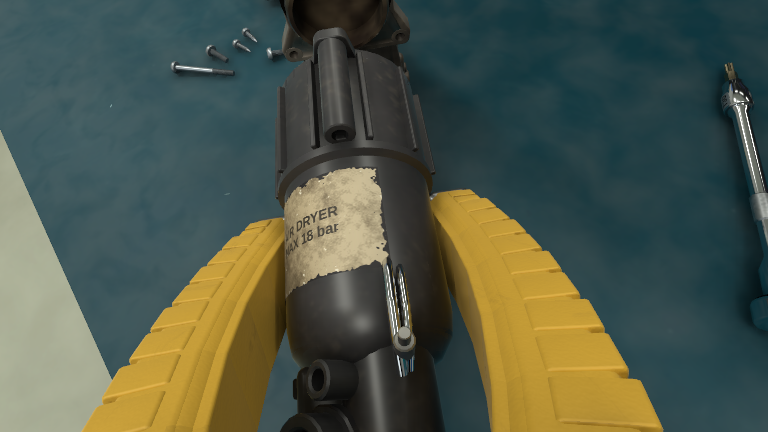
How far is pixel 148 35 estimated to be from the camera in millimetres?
399

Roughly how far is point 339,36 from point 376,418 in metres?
0.123

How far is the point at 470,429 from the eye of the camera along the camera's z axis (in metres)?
0.227

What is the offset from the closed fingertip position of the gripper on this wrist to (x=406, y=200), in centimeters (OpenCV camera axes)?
(1.5, -1.4, -3.6)

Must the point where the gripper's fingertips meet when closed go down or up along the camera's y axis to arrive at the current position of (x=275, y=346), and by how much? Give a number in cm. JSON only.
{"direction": "down", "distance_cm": 3.1}

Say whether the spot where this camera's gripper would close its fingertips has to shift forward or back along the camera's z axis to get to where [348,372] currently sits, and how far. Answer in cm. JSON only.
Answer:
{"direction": "back", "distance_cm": 6.1}

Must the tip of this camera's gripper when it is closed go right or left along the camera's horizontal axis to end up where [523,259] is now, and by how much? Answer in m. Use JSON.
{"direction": "right", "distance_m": 0.043}

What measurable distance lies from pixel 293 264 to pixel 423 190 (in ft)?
0.167

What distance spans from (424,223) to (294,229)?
0.042 metres

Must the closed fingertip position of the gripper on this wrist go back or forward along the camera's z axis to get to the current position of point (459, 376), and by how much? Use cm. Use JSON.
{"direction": "forward", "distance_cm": 7.2}

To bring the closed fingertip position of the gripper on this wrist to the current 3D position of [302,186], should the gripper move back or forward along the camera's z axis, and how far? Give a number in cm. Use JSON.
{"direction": "back", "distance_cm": 3.2}

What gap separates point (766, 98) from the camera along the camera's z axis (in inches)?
11.93

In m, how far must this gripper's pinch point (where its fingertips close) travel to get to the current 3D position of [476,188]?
0.148

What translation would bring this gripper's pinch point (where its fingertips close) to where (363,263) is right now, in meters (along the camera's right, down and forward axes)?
(0.002, 0.004, -0.052)

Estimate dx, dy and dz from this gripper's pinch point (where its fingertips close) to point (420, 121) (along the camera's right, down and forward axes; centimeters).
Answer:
(2.3, -4.8, 0.0)

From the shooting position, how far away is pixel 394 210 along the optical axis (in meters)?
0.127

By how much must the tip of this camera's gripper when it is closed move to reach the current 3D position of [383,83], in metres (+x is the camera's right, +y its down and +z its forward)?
(0.007, -0.059, -0.015)

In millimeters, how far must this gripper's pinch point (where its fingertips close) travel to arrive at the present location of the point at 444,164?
153

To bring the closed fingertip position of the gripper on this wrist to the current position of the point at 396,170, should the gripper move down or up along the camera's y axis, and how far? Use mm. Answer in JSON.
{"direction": "up", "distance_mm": 24}

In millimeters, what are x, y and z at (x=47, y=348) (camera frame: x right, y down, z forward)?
(-906, 357, 1104)
